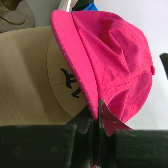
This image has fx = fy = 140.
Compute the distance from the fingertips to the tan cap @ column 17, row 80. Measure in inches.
3.5 inches
